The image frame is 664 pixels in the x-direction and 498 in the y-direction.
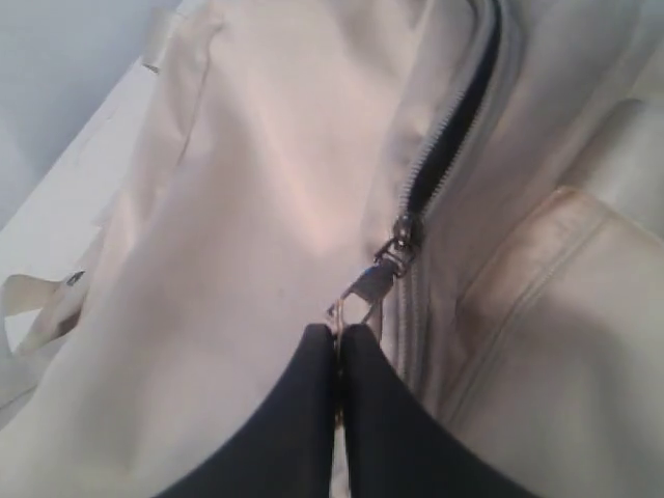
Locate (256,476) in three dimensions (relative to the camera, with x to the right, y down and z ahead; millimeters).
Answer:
(-9, 31, 63)

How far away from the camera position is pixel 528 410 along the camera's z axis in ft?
0.617

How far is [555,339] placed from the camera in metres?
0.194

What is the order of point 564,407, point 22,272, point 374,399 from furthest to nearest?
point 22,272 > point 564,407 > point 374,399

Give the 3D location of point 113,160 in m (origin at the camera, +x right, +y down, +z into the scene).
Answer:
(-0.248, -0.075, 0.588)

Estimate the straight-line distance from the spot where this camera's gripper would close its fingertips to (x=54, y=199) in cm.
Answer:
58.4

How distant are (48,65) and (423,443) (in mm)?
656

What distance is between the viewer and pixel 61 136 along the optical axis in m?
0.632

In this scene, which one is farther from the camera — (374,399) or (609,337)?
(609,337)

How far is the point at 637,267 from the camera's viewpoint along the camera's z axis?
0.197 metres

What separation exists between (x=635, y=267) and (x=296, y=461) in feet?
0.584

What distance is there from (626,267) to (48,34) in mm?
621

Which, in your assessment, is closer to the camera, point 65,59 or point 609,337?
point 609,337

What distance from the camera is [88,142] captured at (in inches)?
25.40

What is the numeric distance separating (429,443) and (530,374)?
0.138 metres

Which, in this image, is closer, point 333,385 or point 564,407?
point 333,385

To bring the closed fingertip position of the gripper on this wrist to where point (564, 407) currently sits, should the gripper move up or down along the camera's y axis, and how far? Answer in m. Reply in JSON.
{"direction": "down", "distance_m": 0.034}

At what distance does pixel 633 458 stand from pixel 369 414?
0.486 ft

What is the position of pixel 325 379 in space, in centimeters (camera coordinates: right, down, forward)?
(-0.1, 2.8, 9.2)

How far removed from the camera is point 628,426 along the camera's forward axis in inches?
7.11

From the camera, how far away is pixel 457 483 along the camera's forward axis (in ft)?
0.202

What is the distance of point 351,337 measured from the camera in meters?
0.107

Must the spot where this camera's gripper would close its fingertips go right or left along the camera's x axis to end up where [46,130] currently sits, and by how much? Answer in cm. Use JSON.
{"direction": "left", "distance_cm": 34.1}

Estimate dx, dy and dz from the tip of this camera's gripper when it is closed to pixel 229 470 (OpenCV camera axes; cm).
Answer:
(-1.4, -0.1, -5.5)

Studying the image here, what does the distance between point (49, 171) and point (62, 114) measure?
0.073 meters

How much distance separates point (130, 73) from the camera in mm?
675

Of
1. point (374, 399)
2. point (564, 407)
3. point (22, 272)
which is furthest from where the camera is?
point (22, 272)
